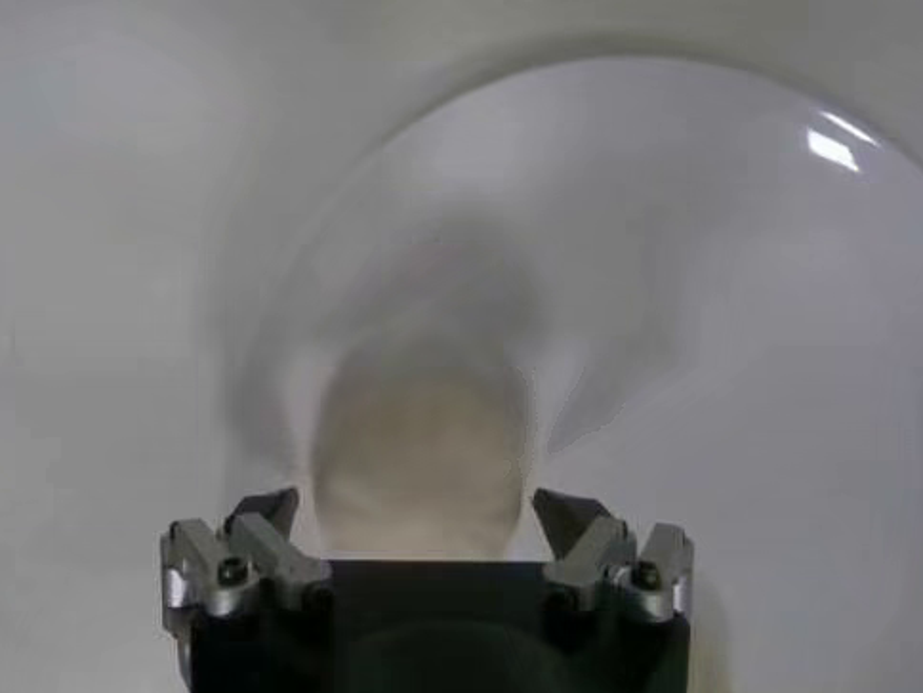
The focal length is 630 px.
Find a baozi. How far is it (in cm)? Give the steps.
Position in the image: (416, 457)
Edge pixels: (312, 445), (533, 449)
Apparent size = √((533 - 312)² + (449 - 445)²) = 221 px
True size ≈ 8.9 cm
Distance from the camera = focal length × true size / apparent size = 630 × 8.9 / 221 = 25.4 cm
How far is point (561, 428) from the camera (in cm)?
25.2
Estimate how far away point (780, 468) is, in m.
0.253
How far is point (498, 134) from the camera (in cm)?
23.4
